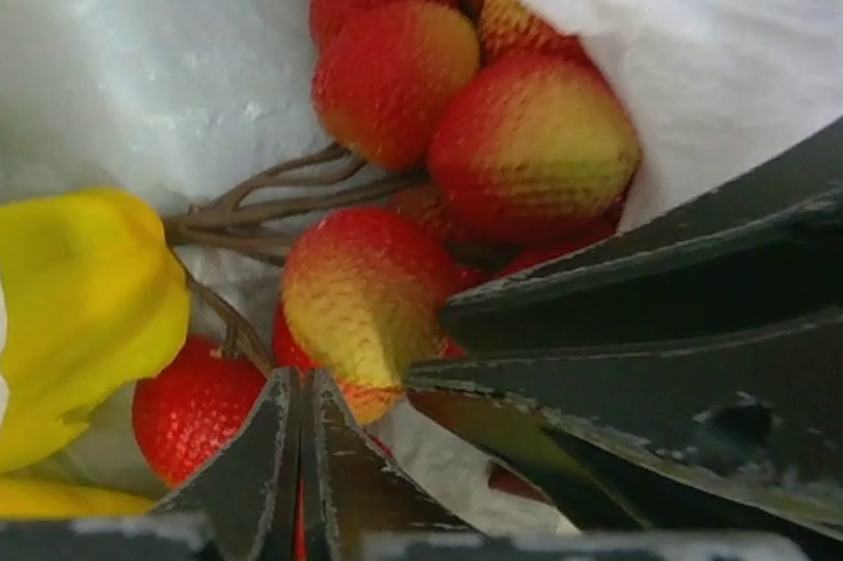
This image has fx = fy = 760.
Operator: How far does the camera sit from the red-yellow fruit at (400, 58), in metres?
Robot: Roughly 0.150 m from the viewpoint.
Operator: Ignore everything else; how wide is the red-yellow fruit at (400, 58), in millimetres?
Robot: Something like 27 mm.
